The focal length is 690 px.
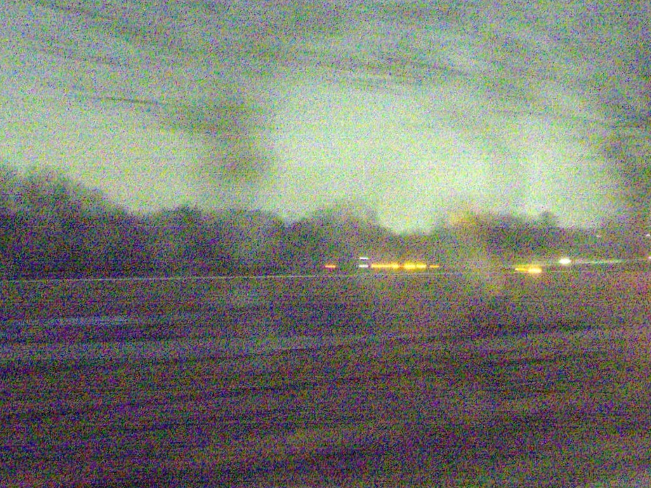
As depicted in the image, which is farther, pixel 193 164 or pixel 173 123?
pixel 193 164

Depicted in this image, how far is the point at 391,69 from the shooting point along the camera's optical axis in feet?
26.9

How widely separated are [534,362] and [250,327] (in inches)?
83.4

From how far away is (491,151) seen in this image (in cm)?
1132

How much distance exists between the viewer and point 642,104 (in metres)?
14.0

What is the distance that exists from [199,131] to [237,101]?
832 mm

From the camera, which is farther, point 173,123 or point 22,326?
point 173,123

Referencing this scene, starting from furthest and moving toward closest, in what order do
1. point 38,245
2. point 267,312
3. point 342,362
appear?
point 38,245 → point 342,362 → point 267,312

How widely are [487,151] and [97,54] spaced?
6.61 m

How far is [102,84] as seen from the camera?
889 cm

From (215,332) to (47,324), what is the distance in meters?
5.10

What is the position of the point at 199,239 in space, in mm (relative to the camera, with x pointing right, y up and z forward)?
(-1541, 47, 8339)

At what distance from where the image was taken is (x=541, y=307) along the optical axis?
5501mm

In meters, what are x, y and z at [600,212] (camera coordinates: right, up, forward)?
(5.38, 0.61, 13.66)

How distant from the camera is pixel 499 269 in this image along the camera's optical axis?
5088 mm

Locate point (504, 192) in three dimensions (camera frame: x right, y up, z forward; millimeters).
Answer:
(2879, 813, 11214)

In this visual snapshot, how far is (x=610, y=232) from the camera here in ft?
44.6

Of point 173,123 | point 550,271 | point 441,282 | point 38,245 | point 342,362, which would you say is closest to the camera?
point 441,282

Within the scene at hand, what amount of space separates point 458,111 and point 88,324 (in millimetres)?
8355

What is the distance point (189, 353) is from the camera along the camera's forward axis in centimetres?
1788

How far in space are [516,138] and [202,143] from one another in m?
5.28

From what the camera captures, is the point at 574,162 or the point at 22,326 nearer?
the point at 22,326

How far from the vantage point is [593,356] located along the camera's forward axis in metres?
5.23
